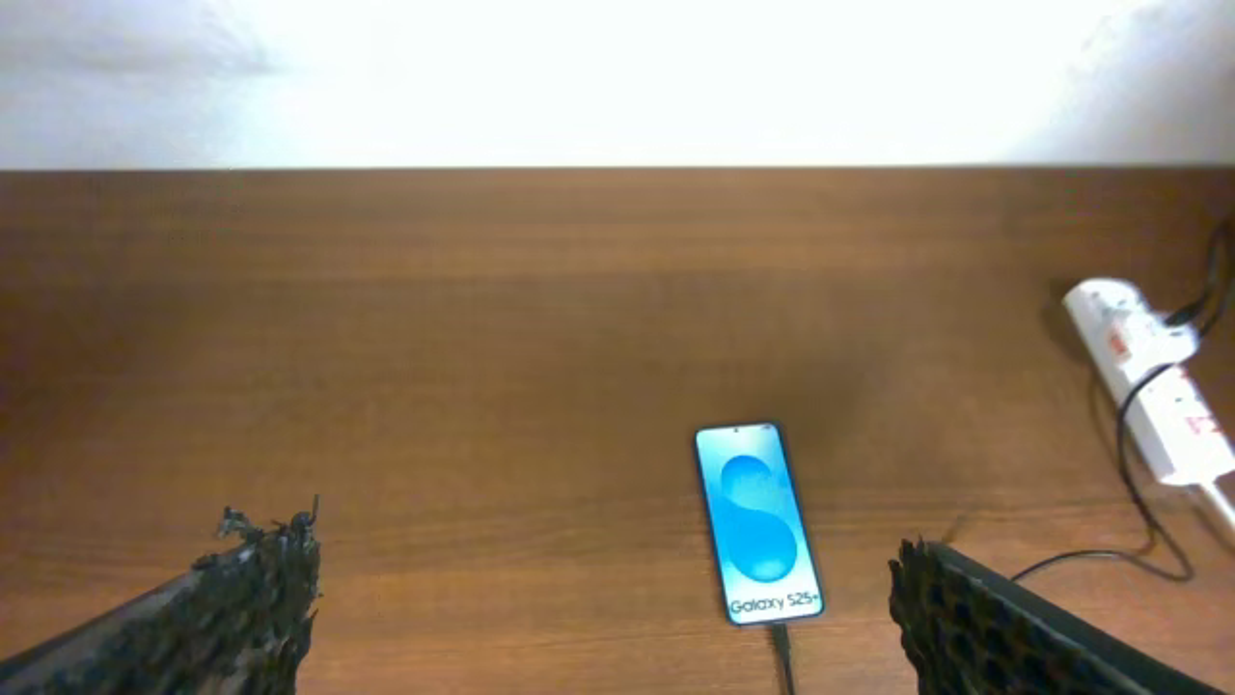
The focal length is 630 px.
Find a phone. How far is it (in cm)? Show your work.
Location: (765, 562)
Edges: (739, 426), (778, 621)
Apparent span = sqrt((778 - 739)^2 + (621 - 426)^2) = 199 px
Actual span ≈ 15.7 cm
Depth = focal length * actual span / apparent span = 630 * 15.7 / 199 = 49.7 cm
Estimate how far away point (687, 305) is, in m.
0.614
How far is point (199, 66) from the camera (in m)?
0.555
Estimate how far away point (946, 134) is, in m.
0.700
